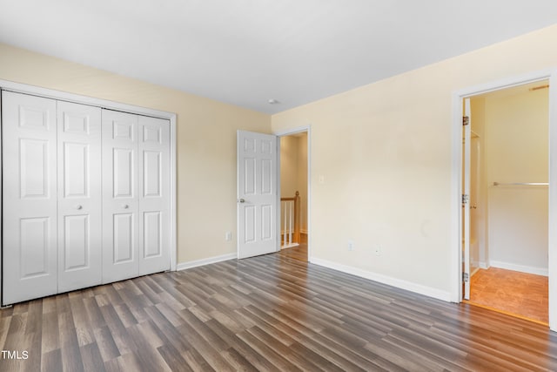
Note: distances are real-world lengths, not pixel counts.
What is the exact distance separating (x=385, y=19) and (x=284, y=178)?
4.29 m

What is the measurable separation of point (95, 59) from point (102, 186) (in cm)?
137

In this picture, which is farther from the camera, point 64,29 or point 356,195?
point 356,195

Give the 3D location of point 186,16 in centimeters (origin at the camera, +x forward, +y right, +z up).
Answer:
(201, -71, 131)

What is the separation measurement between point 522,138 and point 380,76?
2.37 metres

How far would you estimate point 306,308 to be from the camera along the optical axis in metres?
2.44

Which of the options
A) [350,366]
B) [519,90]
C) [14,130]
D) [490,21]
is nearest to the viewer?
[350,366]

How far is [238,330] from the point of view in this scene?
208 cm

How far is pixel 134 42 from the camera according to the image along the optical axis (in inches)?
94.0

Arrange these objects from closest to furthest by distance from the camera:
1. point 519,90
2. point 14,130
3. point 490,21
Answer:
point 490,21, point 14,130, point 519,90

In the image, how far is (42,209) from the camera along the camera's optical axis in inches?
104

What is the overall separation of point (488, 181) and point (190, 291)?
4.43 meters

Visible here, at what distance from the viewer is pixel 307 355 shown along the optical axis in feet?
5.79

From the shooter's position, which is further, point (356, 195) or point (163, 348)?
point (356, 195)

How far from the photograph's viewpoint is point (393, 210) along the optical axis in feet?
9.97

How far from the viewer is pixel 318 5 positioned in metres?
1.88

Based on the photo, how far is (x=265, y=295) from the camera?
274 centimetres

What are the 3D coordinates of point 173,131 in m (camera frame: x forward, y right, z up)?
(3.53, -1.42, 0.74)

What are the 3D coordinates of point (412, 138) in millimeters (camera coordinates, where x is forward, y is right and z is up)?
(2895, 1488, 523)

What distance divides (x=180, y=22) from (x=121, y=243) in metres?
2.54

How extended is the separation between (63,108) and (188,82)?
1.35m

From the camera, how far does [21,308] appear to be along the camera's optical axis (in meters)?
2.43

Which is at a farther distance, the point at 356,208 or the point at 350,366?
the point at 356,208
